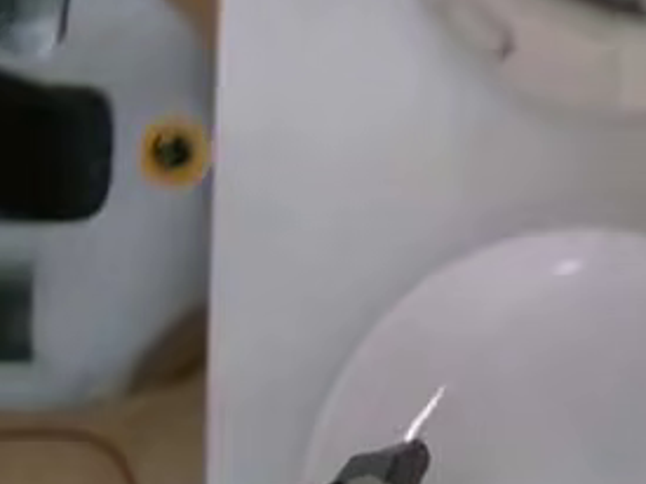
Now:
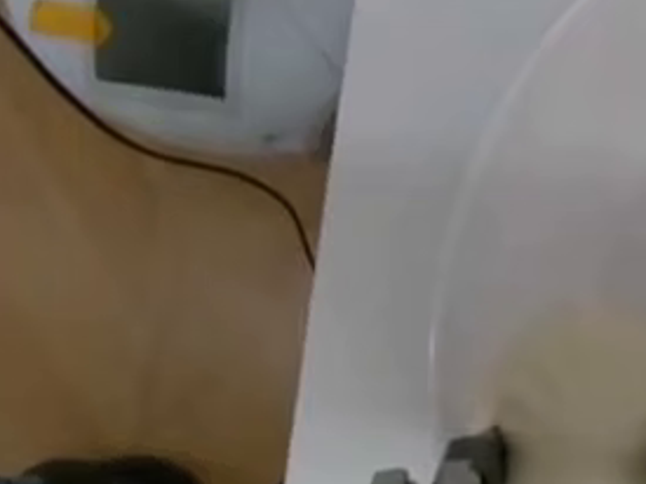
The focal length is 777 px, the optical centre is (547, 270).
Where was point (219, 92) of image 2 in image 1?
[26, 356]
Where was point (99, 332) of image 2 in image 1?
out of view
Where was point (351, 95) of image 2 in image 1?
[213, 425]
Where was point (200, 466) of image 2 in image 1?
out of view
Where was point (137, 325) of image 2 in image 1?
out of view
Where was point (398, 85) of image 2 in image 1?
[243, 413]
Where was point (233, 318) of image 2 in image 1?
out of view
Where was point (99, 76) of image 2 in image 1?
out of view
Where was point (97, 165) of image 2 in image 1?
out of view
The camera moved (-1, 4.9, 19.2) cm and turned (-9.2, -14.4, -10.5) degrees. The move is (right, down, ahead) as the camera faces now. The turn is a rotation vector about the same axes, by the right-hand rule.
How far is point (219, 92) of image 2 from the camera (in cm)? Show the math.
In image 1: (26, 356)
Lens distortion: too large to triangulate
Estimated depth ≈ 82.7 cm
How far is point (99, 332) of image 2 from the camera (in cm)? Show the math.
In image 1: out of view, so can't triangulate
Estimated depth ≈ 114.3 cm
